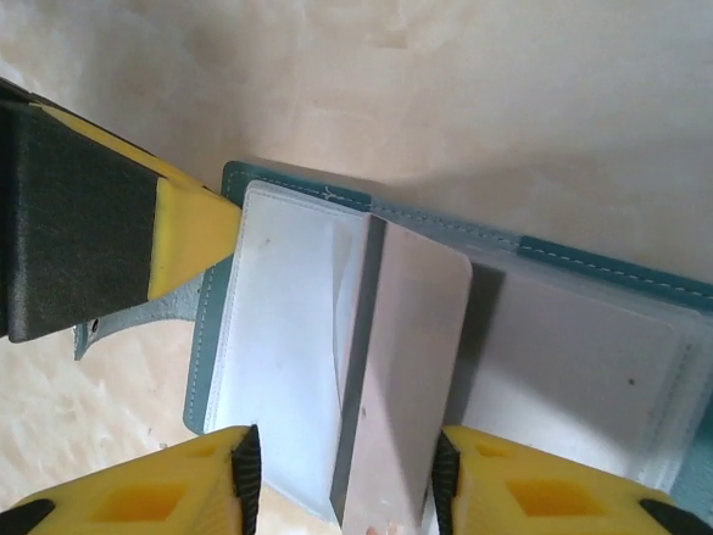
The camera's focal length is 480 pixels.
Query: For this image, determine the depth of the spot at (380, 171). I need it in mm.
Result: 140 millimetres.
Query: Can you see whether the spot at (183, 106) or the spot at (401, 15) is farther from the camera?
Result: The spot at (183, 106).
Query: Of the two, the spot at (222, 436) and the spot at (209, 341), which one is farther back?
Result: The spot at (209, 341).
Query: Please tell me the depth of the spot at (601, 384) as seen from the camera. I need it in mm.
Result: 106 millimetres.
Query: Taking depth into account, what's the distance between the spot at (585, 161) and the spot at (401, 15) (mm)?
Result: 64 millimetres.
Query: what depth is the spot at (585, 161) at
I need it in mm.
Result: 115 millimetres.
